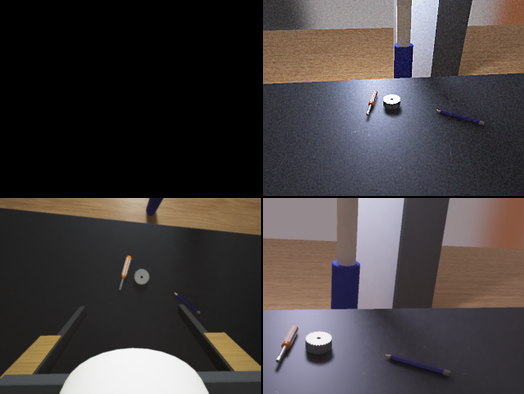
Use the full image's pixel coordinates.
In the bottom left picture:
Measured point to point, the screwdriver seen at (125,270) and the pencil seen at (187,303) are 241 mm apart.
The distance separating the surface at (181,204) and the surface at (2,226) is roughly 1300 mm.
A string stretched from the gear seen at (141,273) to the surface at (133,203) would measure 1077 mm.
Seen from the camera, the pencil seen at (187,303) lies at a depth of 480 mm.
Between the surface at (115,259) and the surface at (155,229), the distance is 153 mm.
